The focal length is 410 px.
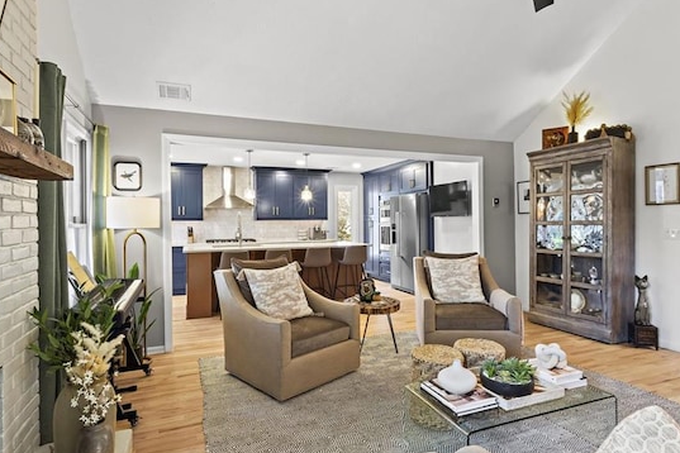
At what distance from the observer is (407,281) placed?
7213mm

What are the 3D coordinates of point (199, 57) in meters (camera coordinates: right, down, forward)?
(-1.22, -1.47, 3.54)

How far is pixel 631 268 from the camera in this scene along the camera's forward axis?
406 centimetres

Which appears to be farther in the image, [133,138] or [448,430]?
[133,138]

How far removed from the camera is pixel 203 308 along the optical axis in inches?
216

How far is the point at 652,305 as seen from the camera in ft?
13.0

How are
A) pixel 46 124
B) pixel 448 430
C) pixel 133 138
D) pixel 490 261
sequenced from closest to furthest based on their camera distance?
pixel 448 430
pixel 46 124
pixel 133 138
pixel 490 261

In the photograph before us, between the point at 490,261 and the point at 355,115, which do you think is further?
the point at 490,261

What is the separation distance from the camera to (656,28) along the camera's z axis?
381 cm

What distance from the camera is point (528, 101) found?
4903 millimetres

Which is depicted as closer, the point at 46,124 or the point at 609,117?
the point at 46,124

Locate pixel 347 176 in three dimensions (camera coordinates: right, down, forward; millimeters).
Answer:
(181, -1148, 9284)

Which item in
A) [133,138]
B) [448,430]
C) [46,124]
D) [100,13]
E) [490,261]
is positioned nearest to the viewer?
[448,430]

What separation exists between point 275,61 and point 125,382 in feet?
9.76

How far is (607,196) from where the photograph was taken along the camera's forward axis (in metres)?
3.99

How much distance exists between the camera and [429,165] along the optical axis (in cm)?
673

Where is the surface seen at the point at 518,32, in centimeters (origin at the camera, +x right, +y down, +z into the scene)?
(173, -188, 387)

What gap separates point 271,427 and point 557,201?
3.86 m

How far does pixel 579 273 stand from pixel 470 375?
3.05m

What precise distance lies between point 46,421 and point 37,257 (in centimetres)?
85

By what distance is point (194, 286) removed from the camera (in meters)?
5.50

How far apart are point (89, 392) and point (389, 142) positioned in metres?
4.01

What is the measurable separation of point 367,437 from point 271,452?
0.54 meters
